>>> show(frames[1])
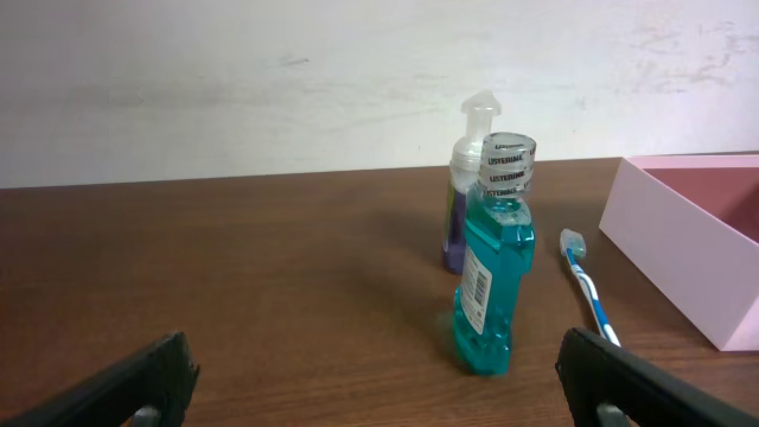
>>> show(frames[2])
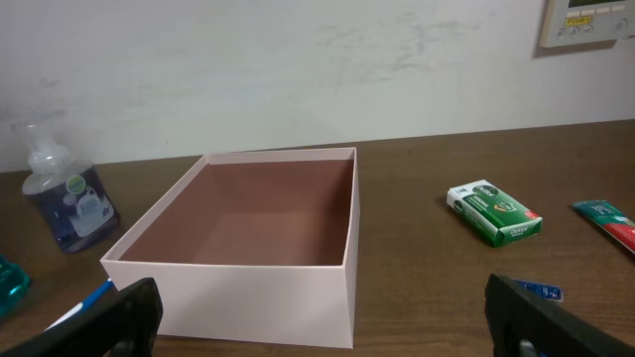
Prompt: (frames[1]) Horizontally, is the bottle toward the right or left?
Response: Right

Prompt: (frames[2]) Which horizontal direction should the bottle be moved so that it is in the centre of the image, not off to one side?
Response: Right

